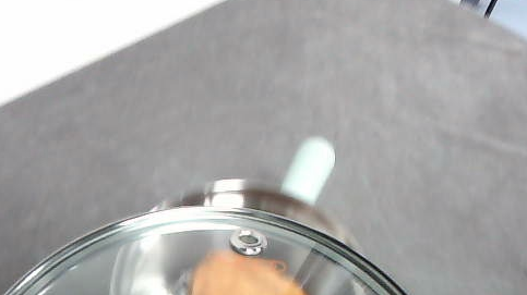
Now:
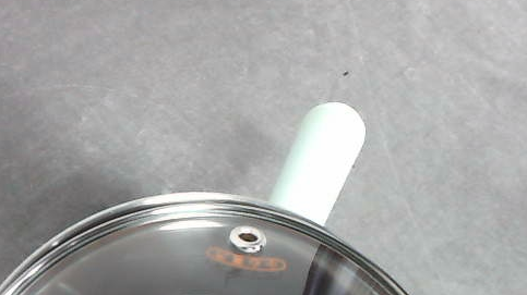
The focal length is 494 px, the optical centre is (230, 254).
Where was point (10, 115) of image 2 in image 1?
[104, 172]
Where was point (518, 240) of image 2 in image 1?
[470, 242]
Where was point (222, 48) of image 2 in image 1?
[245, 124]
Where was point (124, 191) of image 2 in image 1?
hidden
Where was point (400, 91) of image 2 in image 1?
[376, 146]
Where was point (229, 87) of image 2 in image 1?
[252, 148]
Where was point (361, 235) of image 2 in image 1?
[350, 242]
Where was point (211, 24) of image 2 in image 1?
[237, 109]
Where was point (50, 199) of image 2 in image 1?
hidden
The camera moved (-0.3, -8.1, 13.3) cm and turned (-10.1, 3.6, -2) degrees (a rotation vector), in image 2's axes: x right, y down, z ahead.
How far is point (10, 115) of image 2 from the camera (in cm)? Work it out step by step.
Same point in image 1: (104, 172)
Lens distortion: small
With the camera's turn undone = (104, 172) rotated by (10.1, -3.6, 2) degrees = (68, 71)
Parallax in x = 68 − 10 = 58 px
Pixels from centre = 68 − 230 = -162 px
Depth = (focal length × move right − pixels from centre × move ahead) / parallax = (494 × (-0.3) − (-162) × 13.3) / 58 = (-148.2 − (-2154.6)) / 58 = 2006.4 / 58 = 34.6 cm
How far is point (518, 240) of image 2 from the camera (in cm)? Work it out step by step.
Same point in image 1: (470, 242)
Lens distortion: small
With the camera's turn undone = (470, 242) rotated by (10.1, -3.6, 2) degrees = (438, 163)
Parallax in x = 438 − 518 = -80 px
Pixels from centre = 438 − 230 = 208 px
Depth = (focal length × move right − pixels from centre × move ahead) / parallax = (494 × (-0.3) − 208 × 13.3) / (-80) = (-148.2 − 2766.4) / (-80) = -2914.6 / (-80) = 36.4 cm
